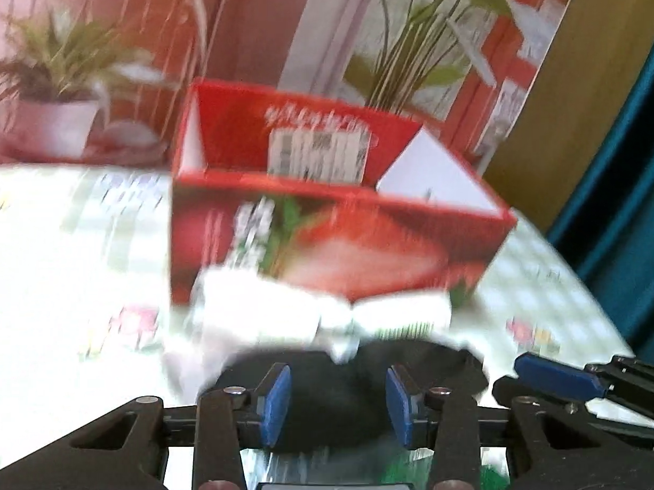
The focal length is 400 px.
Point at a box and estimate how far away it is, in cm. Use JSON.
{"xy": [315, 193], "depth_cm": 27.1}
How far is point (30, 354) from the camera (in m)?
0.233
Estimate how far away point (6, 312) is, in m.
0.246
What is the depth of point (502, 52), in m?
0.503
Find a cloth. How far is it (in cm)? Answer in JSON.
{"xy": [45, 319], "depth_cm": 25.9}
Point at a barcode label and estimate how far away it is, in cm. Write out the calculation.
Pixel: (312, 155)
Endpoints: (268, 154), (366, 156)
Size in pixels = sqrt((366 - 268)^2 + (156 - 154)^2) = 98 px
Physical size ≈ 12.5 cm
Distance from the camera = focal length * physical size / size in pixels = 400 * 12.5 / 98 = 51.0 cm
